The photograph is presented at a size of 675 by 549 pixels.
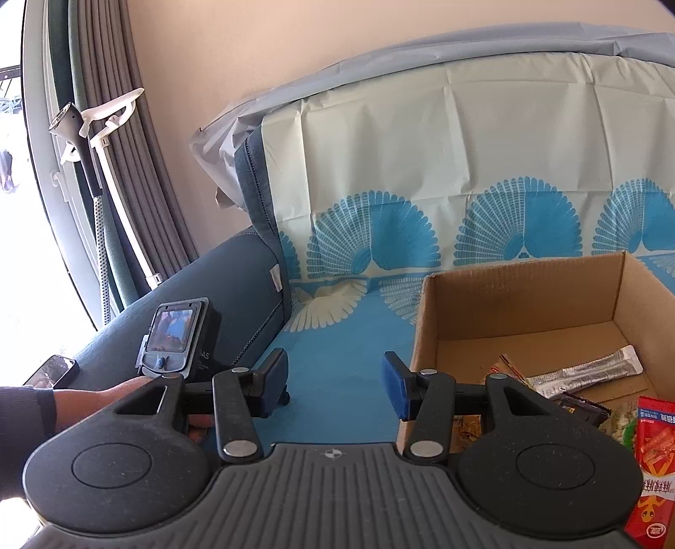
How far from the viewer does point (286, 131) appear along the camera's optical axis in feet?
2.01

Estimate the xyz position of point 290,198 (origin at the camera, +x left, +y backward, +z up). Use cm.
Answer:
(9.0, -63.7, 17.5)

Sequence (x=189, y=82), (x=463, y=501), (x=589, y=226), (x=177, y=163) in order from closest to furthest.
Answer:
(x=463, y=501), (x=589, y=226), (x=189, y=82), (x=177, y=163)

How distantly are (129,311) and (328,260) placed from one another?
0.38 meters

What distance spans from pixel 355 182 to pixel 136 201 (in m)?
0.69

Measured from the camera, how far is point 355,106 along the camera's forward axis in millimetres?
553

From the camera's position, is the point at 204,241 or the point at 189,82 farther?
the point at 204,241

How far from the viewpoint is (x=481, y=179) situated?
51.1 centimetres

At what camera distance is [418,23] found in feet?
1.78

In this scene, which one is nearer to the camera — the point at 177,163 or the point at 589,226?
the point at 589,226

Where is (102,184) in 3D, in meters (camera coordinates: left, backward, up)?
(0.592, -0.620, 0.253)

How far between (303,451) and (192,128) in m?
1.04

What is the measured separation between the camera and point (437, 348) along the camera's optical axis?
0.39 m

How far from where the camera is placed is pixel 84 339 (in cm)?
87.4

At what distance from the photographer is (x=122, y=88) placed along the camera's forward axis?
2.359ft

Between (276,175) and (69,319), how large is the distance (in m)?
0.91

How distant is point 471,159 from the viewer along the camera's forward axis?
50.9 centimetres

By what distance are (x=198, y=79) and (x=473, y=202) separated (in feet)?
2.79

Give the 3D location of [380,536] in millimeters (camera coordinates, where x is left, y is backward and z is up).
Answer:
(-7, -36, -38)

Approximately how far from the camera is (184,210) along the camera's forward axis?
99.0 cm

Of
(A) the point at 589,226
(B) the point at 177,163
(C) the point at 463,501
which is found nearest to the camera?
(C) the point at 463,501

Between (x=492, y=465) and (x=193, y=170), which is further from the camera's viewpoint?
(x=193, y=170)

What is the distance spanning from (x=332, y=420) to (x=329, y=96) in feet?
1.94
